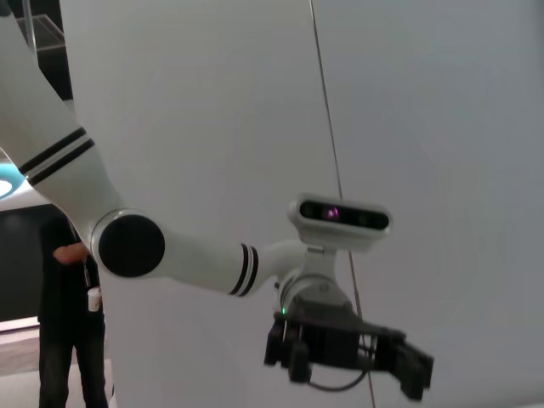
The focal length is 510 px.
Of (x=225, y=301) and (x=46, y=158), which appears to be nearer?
(x=46, y=158)

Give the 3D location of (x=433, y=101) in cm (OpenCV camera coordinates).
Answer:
(26.5, -17.7, 88.4)

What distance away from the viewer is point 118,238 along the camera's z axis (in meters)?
0.477

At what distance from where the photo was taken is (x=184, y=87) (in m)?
0.882

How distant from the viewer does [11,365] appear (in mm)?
3227

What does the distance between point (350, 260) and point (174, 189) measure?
0.325 metres

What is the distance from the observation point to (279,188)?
881mm

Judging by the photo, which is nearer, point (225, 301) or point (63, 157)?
point (63, 157)

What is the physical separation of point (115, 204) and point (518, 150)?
0.691m

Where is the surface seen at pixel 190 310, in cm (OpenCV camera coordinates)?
(-14.6, 17.7, 86.8)

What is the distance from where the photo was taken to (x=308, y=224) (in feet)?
1.645

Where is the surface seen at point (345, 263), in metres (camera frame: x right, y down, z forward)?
(0.116, 0.099, 0.881)

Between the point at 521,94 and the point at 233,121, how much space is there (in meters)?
0.491

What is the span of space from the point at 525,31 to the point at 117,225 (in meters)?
0.766

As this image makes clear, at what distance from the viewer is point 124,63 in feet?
2.892

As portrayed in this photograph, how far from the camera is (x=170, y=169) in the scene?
88.0 centimetres

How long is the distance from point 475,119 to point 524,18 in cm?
19.0

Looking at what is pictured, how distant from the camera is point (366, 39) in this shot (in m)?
0.885

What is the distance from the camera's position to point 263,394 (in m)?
0.866

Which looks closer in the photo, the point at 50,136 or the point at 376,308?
the point at 50,136

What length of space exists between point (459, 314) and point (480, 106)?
356mm
